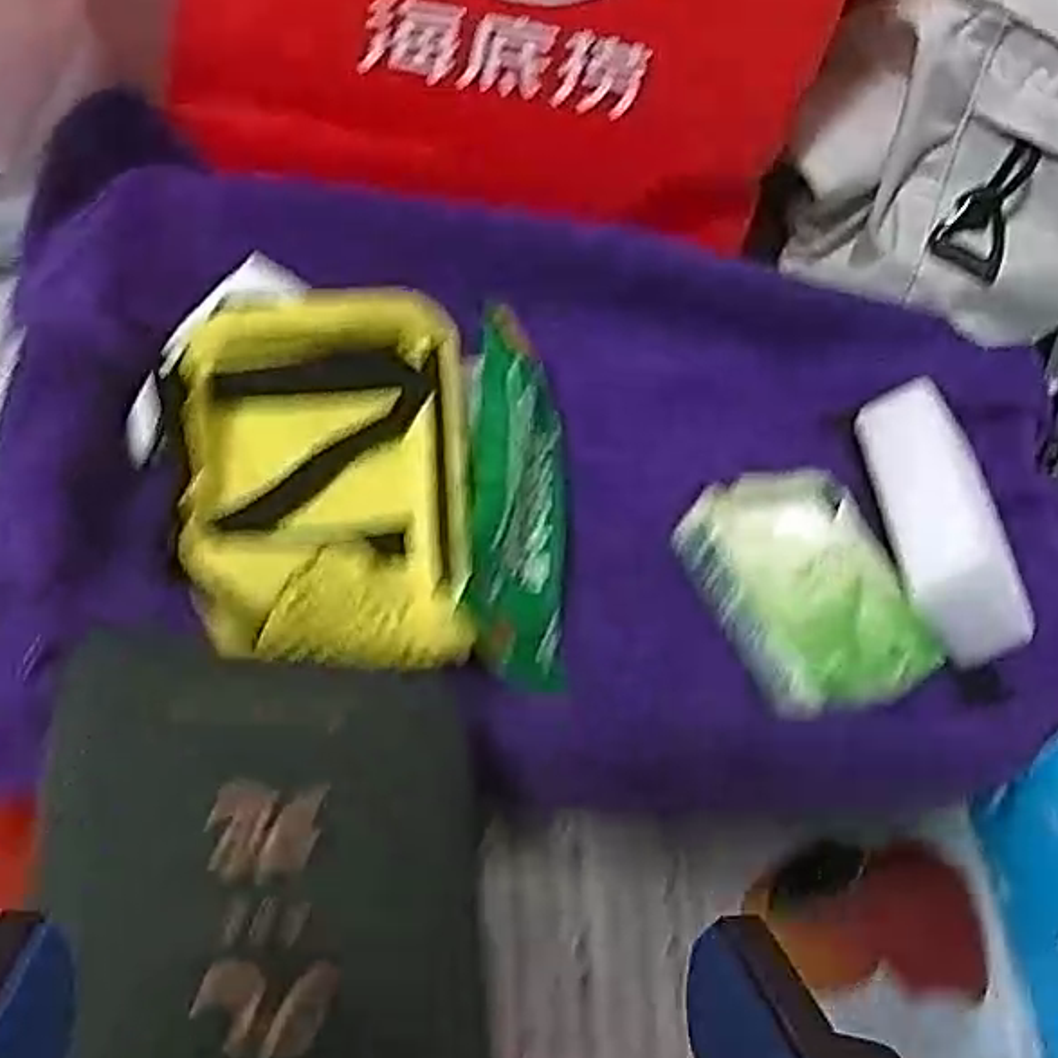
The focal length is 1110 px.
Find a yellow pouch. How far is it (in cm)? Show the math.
Position in the image: (319, 496)
Edges: (182, 467), (467, 460)
Size in the image = sqrt((467 - 182)**2 + (467 - 460)**2) = 285 px
Real size ~ 7.2 cm
Distance = focal length * real size / size in the image = 1110 * 7.2 / 285 = 28.0 cm
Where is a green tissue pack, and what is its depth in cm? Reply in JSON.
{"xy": [806, 595], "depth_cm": 29.7}
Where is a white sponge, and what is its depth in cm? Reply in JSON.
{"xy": [941, 532], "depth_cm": 30.3}
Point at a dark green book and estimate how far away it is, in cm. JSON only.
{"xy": [265, 965], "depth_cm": 17.2}
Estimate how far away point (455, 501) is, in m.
0.272
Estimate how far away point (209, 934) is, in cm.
17.4
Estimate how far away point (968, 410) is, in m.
0.368
